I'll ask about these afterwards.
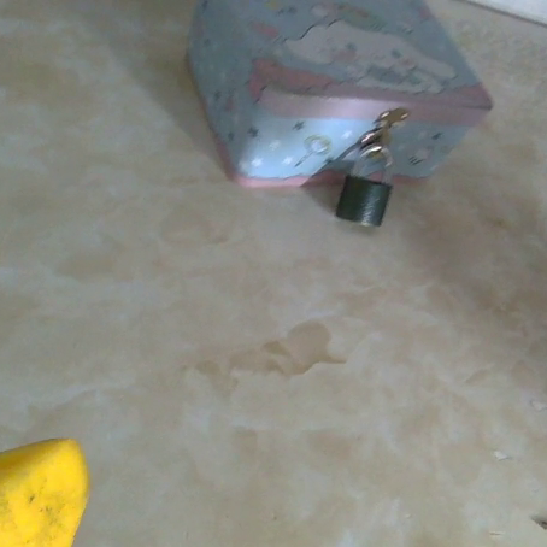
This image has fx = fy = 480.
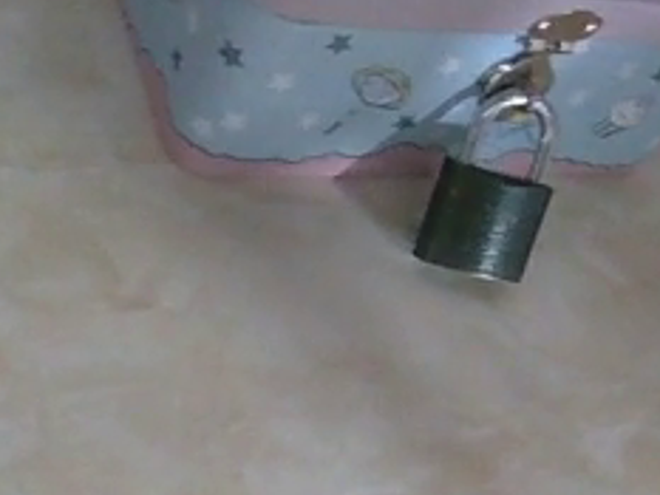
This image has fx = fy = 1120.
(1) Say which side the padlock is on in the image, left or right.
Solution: right
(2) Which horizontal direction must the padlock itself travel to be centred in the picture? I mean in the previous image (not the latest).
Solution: left
